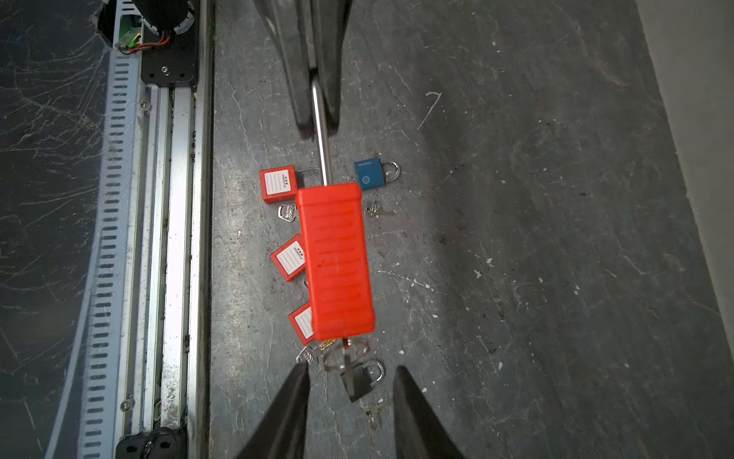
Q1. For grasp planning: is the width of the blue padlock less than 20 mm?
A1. No.

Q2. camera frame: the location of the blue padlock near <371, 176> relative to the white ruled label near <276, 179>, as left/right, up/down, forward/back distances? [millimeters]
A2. 122 mm to the right; 7 mm up; 17 mm forward.

